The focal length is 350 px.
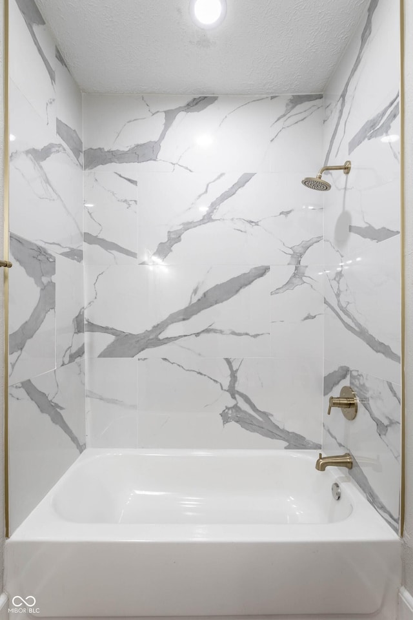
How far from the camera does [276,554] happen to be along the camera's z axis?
3.71 feet

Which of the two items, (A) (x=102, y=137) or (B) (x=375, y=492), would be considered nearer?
(B) (x=375, y=492)

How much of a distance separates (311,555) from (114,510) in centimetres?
98

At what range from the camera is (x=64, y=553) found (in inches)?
44.5

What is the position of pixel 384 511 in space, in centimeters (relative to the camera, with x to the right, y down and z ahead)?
(63, 71, 123)

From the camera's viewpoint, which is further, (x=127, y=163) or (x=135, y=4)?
(x=127, y=163)

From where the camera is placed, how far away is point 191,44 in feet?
4.96

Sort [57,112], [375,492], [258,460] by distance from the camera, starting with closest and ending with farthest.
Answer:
[375,492]
[57,112]
[258,460]

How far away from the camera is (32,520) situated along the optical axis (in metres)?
1.24

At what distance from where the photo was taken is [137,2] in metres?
1.31

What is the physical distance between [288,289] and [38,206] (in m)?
1.24

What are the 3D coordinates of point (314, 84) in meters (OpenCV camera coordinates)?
(0.55, -1.15, 1.78)

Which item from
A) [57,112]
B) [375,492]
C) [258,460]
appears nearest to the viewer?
[375,492]

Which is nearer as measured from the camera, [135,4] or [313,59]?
[135,4]

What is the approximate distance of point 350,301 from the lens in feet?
5.02

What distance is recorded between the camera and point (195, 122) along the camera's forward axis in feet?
6.07

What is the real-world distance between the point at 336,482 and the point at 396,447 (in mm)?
463

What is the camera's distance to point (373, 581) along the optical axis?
114 centimetres

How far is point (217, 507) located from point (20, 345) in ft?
4.09

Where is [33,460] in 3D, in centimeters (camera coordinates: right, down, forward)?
(-64, 56, 129)

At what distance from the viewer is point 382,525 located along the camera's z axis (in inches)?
47.6

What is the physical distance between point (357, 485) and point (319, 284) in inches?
37.8

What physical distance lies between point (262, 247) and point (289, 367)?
25.9 inches
